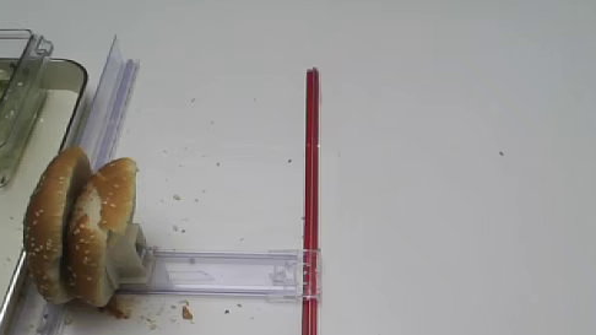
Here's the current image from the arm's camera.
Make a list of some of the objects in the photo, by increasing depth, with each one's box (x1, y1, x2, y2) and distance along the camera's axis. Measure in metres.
clear plastic holder: [119, 249, 319, 299], 0.411 m
clear plastic holder: [78, 37, 139, 168], 0.488 m

